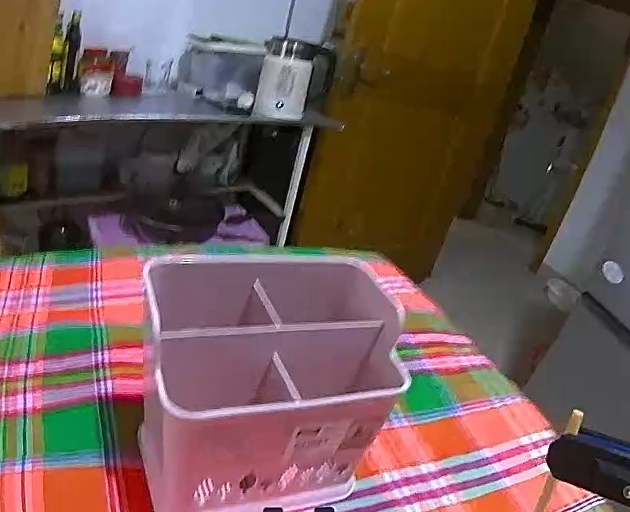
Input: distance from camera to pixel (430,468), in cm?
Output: 35.9 centimeters
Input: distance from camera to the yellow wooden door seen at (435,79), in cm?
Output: 172.3 centimeters
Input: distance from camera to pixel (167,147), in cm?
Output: 158.5 centimeters
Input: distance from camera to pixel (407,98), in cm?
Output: 169.5 centimeters
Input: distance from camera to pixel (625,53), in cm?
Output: 236.0 centimeters
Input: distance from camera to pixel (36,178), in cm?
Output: 134.6 centimeters
